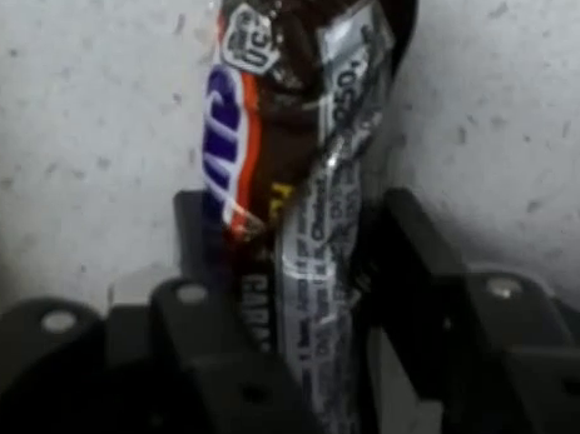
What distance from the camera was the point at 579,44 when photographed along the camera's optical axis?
0.187 m

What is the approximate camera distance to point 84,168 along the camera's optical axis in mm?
171

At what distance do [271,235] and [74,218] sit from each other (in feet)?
0.148

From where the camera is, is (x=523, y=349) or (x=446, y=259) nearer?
(x=523, y=349)

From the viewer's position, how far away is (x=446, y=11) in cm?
17.9

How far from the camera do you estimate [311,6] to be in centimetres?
14.1

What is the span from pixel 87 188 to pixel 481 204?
3.07 inches

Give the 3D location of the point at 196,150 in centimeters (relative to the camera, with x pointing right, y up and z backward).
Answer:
(-1.8, 1.3, -17.5)

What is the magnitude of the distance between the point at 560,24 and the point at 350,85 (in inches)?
2.41

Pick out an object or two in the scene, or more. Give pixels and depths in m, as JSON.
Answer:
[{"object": "candy bar", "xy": [295, 125], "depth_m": 0.144}]

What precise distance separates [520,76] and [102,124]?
0.266 feet

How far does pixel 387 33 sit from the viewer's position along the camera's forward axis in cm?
14.6

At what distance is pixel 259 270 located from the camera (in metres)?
0.149

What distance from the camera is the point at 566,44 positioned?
18.6 centimetres

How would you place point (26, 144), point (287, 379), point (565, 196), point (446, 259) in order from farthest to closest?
point (565, 196) → point (26, 144) → point (446, 259) → point (287, 379)

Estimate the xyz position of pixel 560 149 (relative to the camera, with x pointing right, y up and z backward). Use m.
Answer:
(0.052, 0.014, -0.192)

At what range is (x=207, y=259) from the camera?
5.81 inches

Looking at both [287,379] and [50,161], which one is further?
[50,161]
